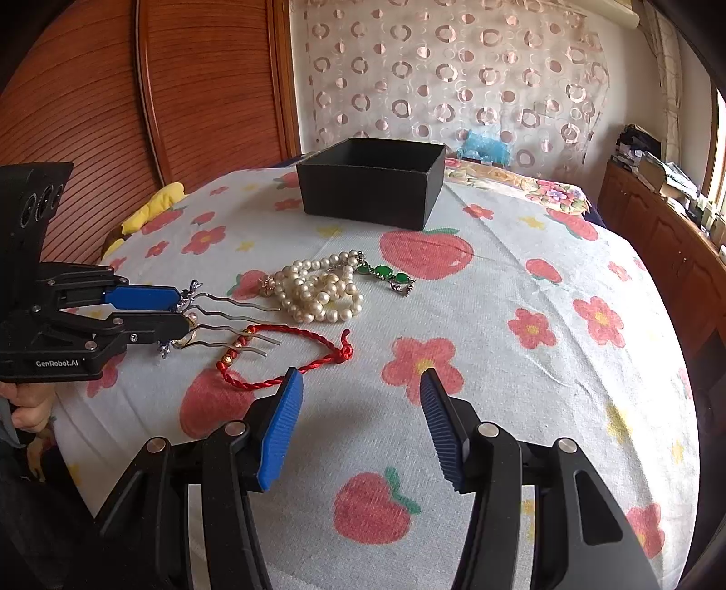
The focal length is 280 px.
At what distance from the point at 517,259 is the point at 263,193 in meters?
0.324

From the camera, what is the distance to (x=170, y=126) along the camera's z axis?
64.3 centimetres

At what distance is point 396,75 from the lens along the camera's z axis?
1.510m

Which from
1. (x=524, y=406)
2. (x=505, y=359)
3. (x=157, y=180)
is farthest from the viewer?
(x=157, y=180)

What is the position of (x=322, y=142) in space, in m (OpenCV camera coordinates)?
(-0.335, -1.398, 2.087)

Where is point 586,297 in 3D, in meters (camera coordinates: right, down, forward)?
(0.189, -0.007, 0.179)

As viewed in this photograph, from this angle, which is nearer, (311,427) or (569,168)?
(311,427)

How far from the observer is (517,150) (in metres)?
1.574

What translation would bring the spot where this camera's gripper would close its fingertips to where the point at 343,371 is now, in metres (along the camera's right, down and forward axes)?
(-0.011, -0.001, 0.021)

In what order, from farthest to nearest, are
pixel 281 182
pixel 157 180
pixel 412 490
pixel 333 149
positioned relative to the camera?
pixel 157 180 > pixel 281 182 > pixel 333 149 > pixel 412 490

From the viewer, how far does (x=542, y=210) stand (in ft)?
0.953

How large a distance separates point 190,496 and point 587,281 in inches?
12.95

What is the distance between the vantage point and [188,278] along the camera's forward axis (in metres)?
0.220

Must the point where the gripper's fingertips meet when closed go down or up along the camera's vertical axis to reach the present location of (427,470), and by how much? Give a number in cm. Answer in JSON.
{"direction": "down", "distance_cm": 3.8}

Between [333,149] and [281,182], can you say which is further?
[281,182]

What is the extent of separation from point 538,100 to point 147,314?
2.246m

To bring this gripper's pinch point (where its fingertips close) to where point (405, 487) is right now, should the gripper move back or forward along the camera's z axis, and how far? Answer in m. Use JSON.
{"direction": "back", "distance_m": 0.025}

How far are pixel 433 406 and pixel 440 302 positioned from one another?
9.7 centimetres

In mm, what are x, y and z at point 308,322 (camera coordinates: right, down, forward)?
(-33, 10, 170)

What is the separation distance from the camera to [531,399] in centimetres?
12.8

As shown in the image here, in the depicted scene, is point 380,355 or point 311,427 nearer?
point 311,427

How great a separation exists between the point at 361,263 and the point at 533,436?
6.50 inches

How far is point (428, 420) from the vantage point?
0.103 metres

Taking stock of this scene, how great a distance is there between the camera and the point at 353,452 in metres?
0.118

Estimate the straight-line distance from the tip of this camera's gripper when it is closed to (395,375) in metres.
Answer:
0.025

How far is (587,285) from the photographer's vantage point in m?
0.189

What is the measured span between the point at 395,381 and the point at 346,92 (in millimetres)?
2324
